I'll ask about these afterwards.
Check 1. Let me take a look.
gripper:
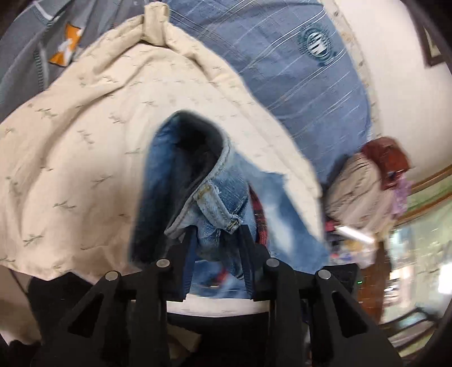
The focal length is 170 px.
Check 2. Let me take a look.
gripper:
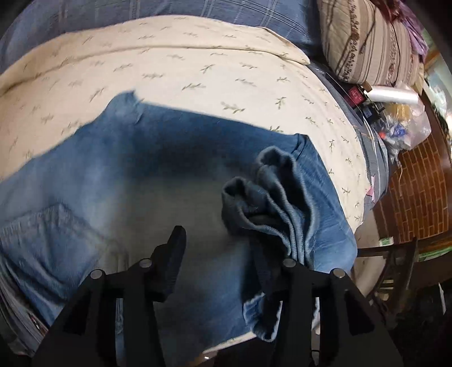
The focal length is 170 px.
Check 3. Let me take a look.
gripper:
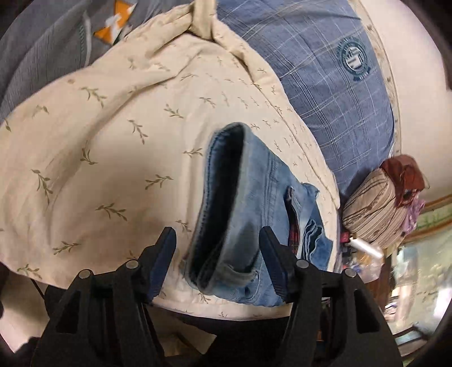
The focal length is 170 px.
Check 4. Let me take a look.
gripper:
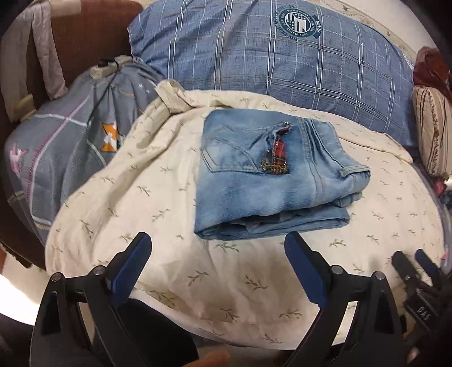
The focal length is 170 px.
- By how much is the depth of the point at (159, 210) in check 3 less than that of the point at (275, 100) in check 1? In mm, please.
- 331 millimetres
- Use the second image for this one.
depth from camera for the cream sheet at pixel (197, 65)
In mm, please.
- Around 184 millimetres
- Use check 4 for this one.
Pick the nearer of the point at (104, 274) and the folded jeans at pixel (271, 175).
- The point at (104, 274)
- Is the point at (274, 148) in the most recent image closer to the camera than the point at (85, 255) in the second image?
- No
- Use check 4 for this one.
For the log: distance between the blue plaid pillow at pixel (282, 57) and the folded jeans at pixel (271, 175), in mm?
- Around 443 millimetres
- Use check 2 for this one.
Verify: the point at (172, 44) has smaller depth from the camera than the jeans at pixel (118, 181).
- No
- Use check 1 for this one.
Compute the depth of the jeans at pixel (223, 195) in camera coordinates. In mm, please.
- Around 112 millimetres
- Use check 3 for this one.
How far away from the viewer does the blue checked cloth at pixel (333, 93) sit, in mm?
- Around 394 millimetres
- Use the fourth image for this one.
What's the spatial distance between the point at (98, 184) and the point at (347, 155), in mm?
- Around 364 millimetres
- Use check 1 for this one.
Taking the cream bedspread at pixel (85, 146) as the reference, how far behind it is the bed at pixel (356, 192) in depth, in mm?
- Around 433 millimetres
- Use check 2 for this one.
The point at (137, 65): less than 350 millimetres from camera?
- Yes
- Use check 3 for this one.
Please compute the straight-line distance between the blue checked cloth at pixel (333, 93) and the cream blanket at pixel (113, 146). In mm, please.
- Around 577 millimetres
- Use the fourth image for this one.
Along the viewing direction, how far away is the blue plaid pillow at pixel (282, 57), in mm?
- Around 384 millimetres
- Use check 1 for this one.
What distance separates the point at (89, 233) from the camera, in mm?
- Around 128 millimetres
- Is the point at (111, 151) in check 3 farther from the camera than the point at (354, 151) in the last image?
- No
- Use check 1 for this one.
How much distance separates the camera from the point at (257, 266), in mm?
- Around 78 millimetres
